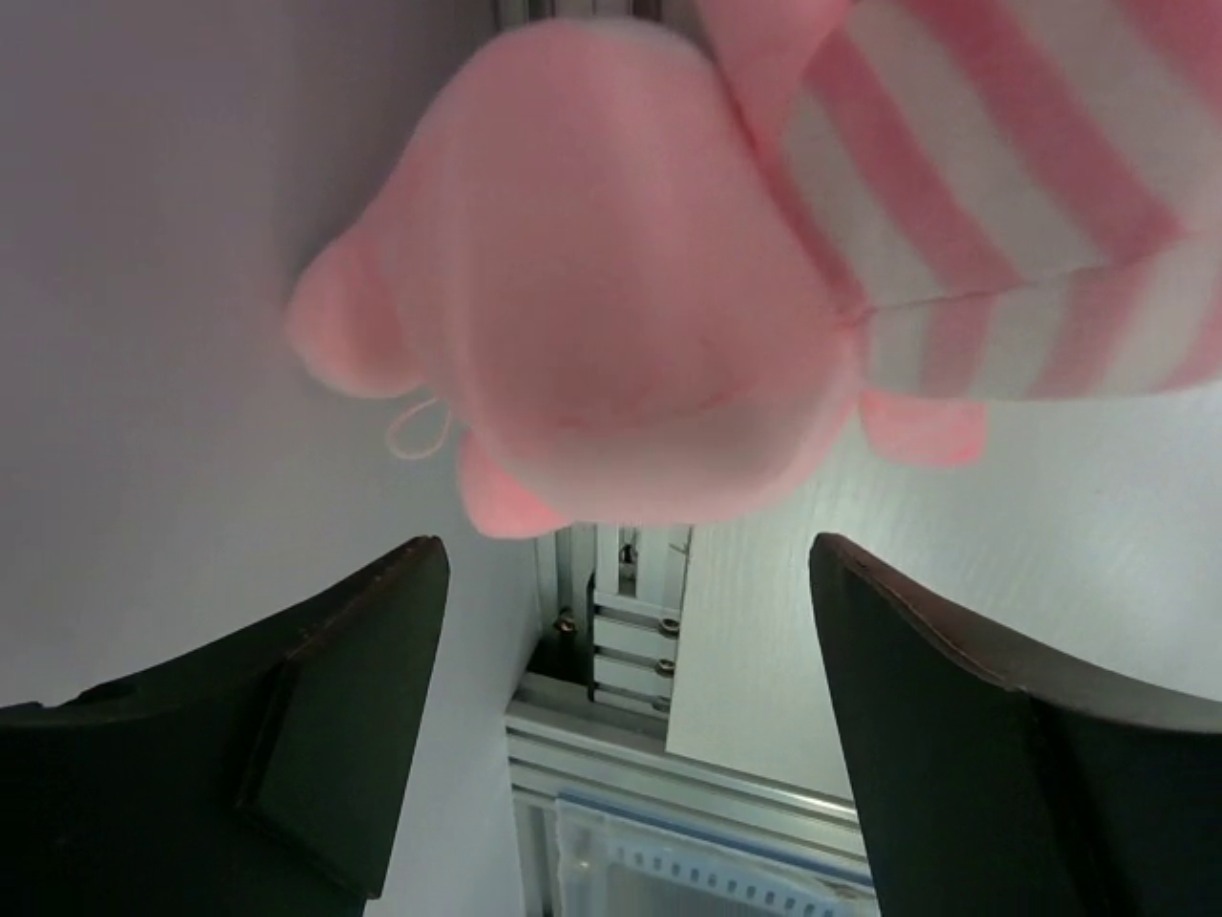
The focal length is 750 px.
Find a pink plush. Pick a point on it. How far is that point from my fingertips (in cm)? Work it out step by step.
Where the fingertips would meet: at (625, 556), depth ≈ 14.9 cm
Pink plush: at (611, 325), depth ≈ 12.2 cm
Ahead = object depth − fingertip depth = 12.2 − 14.9 = -2.7 cm
Right of the fingertips ≈ -0.2 cm
Down from the fingertips ≈ -4.1 cm
Distance = √(ahead² + right² + down²) = √((-2.7)² + (-0.2)² + (-4.1)²) = 4.9 cm
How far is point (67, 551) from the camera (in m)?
0.117
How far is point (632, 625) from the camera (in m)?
0.330
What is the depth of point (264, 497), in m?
0.161
